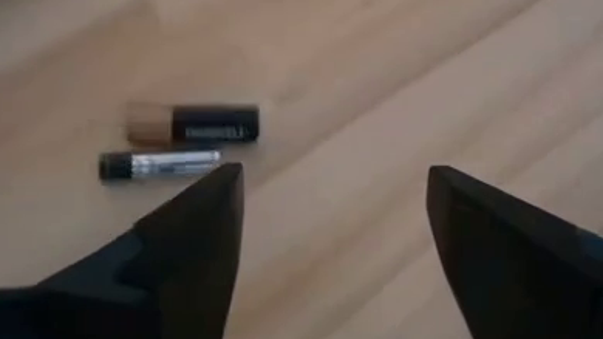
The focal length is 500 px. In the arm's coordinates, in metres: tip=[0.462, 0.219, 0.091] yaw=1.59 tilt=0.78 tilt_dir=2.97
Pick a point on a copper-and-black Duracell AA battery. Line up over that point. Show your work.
Copper-and-black Duracell AA battery: at (163, 124)
Spot straight below the gripper: (276, 237)
Error right in the picture ~ -0.043 m
Error up in the picture ~ 0.039 m
Picture right, in the arm's axes = (cos(yaw), sin(yaw)) = (cos(1.59), sin(1.59)) = (-0.019, 1.000)
Picture up, in the arm's axes = (-sin(yaw), cos(yaw)) = (-1.000, -0.019)
Move = error right * picture right + error up * picture up = -0.043 * (-0.019, 1.000) + 0.039 * (-1.000, -0.019) = (-0.038, -0.044) m
Goal = tip + move = (0.462, 0.219) + (-0.038, -0.044) = (0.424, 0.175) m
Distance to move = sqrt((-0.038)**2 + (-0.044)**2) = 0.058 m
Lined up before the move (within 0.02 m)? 0.058 >= 0.02, so no
